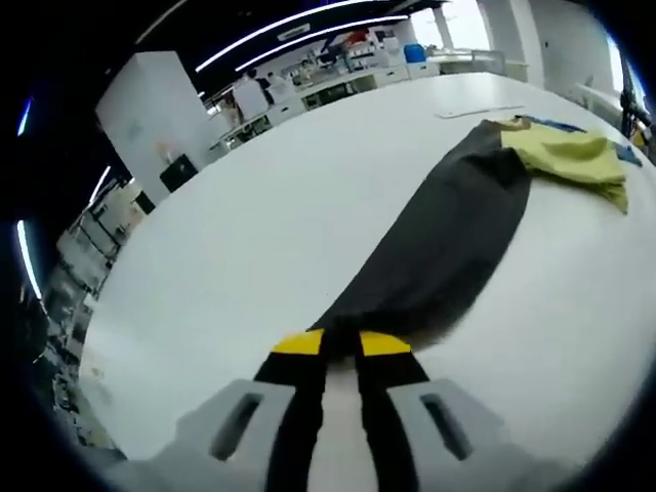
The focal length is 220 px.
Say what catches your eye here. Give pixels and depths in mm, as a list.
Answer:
- desk (256,237): 297 mm
- dark cloth (441,246): 178 mm

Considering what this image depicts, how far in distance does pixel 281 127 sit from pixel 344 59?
514.7 cm

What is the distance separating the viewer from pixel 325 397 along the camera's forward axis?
130 mm

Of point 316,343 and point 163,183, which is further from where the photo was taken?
point 163,183

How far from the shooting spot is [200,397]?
0.487ft

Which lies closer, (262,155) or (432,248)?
(432,248)

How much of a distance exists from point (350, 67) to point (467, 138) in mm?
5620

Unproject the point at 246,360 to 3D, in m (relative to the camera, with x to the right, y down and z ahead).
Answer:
(-0.086, 0.112, 0.170)

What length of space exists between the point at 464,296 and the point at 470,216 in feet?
0.28

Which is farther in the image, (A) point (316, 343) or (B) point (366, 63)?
(B) point (366, 63)

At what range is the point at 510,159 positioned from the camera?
192 mm

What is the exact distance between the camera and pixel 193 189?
0.73 metres

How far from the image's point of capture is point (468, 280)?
0.492 ft

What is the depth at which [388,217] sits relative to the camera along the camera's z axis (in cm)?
23.1

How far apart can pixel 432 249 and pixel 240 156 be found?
2.563 ft

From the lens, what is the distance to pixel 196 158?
1.90 metres

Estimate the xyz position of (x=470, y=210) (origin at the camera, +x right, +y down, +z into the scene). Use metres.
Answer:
(0.137, -0.032, 0.190)

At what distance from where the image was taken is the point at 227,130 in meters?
1.89
